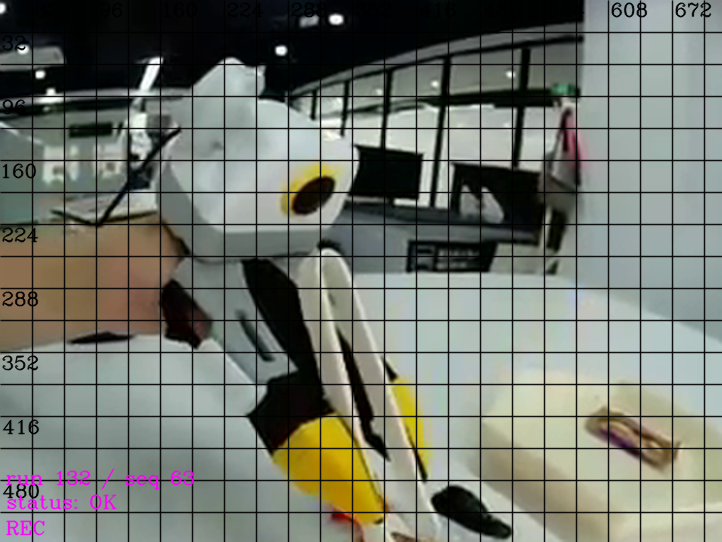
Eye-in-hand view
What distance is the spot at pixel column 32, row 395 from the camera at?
0.32m

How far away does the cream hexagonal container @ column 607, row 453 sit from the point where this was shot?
0.30m

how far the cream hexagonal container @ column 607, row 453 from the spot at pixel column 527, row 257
2.47m

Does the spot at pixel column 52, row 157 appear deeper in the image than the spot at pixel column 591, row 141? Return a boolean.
true

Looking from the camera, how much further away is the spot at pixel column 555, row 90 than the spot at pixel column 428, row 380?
3.01m

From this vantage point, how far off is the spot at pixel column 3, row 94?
4.02m

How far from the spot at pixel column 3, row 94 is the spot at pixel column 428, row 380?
5.93m

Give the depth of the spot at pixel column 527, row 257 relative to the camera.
2.64m

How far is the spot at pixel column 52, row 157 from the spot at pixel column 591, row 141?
5.16m

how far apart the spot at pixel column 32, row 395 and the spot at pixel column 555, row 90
3.96m

